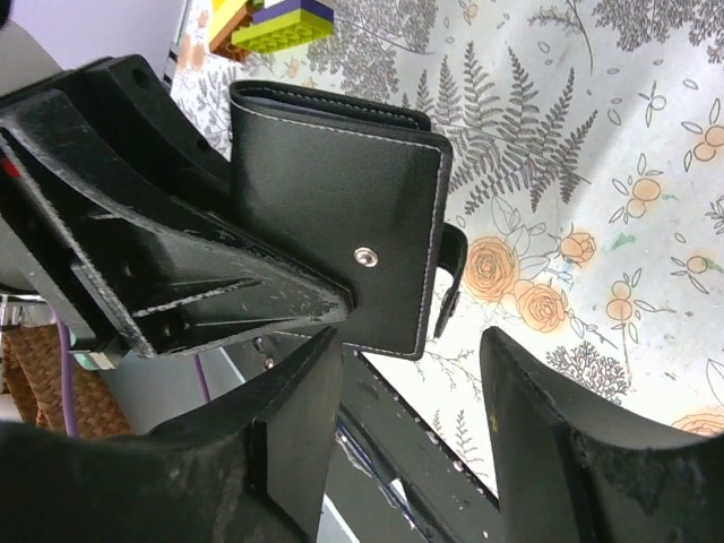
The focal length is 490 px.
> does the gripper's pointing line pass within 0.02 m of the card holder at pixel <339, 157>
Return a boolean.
False
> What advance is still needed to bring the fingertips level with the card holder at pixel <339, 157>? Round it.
2 in more.
